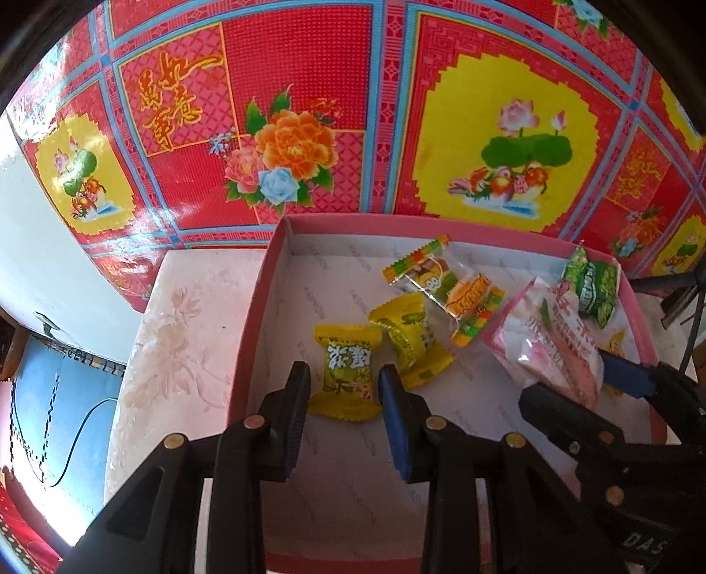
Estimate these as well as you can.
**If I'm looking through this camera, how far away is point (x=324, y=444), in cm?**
Roughly 11.0 cm.

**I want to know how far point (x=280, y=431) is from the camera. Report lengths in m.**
I'd say 0.076 m.

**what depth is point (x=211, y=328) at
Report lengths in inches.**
5.6 in or so.

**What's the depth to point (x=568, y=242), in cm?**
It's roughly 14.7 cm from the lens.

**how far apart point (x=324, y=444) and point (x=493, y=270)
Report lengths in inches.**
Best guess: 6.0 in.

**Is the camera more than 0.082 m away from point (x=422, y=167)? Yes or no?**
Yes.

